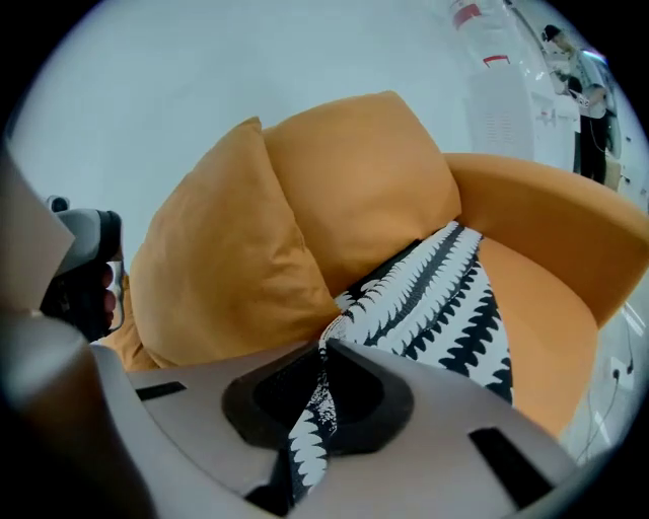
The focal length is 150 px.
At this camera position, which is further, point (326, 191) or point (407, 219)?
point (407, 219)

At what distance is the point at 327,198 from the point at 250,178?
11.2 centimetres

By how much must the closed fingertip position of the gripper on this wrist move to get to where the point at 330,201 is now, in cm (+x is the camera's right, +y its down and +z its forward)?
(1.3, -13.8, 11.5)

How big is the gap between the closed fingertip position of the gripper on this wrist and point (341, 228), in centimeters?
16.1

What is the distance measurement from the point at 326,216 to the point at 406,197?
0.17 metres

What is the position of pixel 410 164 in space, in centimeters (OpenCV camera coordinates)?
(16.5, -18.3, 25.0)

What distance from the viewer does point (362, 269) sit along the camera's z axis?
0.851ft

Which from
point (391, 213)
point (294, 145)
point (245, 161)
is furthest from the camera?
point (391, 213)

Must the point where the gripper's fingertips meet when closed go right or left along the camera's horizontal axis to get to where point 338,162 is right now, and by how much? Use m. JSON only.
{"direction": "right", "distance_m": 0.026}

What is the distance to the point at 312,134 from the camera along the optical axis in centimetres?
20.9

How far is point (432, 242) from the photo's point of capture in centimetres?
27.6

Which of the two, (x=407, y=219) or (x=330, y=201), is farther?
(x=407, y=219)

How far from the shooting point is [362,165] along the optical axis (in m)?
0.23

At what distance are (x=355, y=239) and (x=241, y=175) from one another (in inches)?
7.09

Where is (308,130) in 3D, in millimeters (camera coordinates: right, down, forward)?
(-29, -212, 209)

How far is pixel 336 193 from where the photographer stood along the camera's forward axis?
8.71 inches

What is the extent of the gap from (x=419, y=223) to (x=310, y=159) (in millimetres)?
244

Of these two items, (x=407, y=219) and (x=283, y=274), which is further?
(x=407, y=219)

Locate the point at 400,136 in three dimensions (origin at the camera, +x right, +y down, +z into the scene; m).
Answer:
(0.148, -0.244, 0.240)

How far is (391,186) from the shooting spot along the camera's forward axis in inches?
9.60

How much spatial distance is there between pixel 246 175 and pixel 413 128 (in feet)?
1.17

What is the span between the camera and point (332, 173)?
21.7 cm

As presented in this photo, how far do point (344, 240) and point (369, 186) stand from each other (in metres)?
0.10

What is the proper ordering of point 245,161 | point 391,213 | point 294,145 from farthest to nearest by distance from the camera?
point 391,213 → point 294,145 → point 245,161

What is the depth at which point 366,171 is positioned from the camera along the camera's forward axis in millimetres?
228

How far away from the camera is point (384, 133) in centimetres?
23.3
